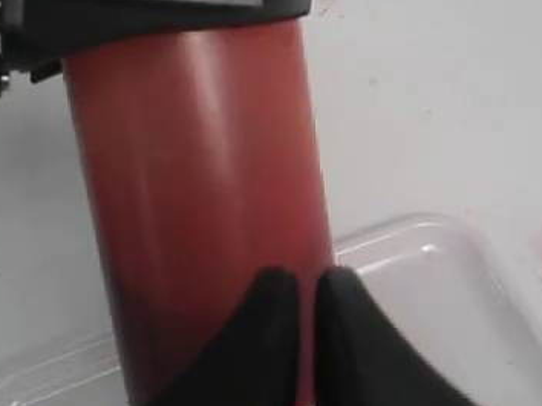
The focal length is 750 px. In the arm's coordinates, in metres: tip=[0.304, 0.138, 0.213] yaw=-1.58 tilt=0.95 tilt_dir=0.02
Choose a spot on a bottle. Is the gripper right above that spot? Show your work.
Bottle: at (196, 152)
Spot straight below the gripper: below the image
Error right in the image ≈ -0.024 m
Error up in the image ≈ 0.054 m
Image right, in the arm's axes = (cos(yaw), sin(yaw)) = (cos(-1.58), sin(-1.58)) = (-0.009, -1.000)
Image up, in the arm's axes = (-sin(yaw), cos(yaw)) = (1.000, -0.009)
Move = error right × image right + error up × image up = -0.024 × (-0.009, -1.000) + 0.054 × (1.000, -0.009) = (0.054, 0.024) m
New position = tip + move = (0.304, 0.138) + (0.054, 0.024) = (0.358, 0.162) m
Length of the move = √(0.054² + 0.024²) = 0.059 m
Lined up (within 0.02 m)? 0.059 ≥ 0.02, so no
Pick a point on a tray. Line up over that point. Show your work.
Tray: at (479, 320)
Spot straight below the gripper: below the image
Error right in the image ≈ 0.085 m
Error up in the image ≈ 0.099 m
Image right, in the arm's axes = (cos(yaw), sin(yaw)) = (cos(-1.58), sin(-1.58)) = (-0.009, -1.000)
Image up, in the arm's axes = (-sin(yaw), cos(yaw)) = (1.000, -0.009)
Move = error right × image right + error up × image up = 0.085 × (-0.009, -1.000) + 0.099 × (1.000, -0.009) = (0.098, -0.086) m
New position = tip + move = (0.304, 0.138) + (0.098, -0.086) = (0.402, 0.052) m
Length of the move = √(0.098² + (-0.086)²) = 0.130 m
Lined up before the move (within 0.02 m)? 0.130 ≥ 0.02, so no
